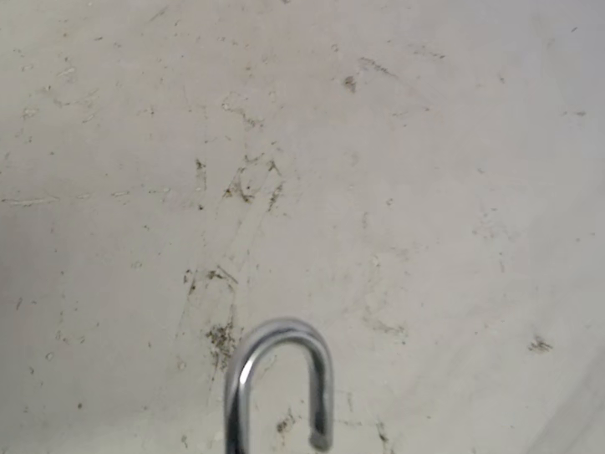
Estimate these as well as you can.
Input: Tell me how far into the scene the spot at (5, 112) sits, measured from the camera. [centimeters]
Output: 20.2 centimeters
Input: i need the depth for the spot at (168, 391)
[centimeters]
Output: 20.4 centimeters
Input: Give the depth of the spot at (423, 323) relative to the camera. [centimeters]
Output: 26.6 centimeters
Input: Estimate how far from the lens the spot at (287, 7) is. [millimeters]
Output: 285 millimeters
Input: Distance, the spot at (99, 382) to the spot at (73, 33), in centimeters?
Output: 13.6 centimeters
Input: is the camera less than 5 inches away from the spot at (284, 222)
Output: nope
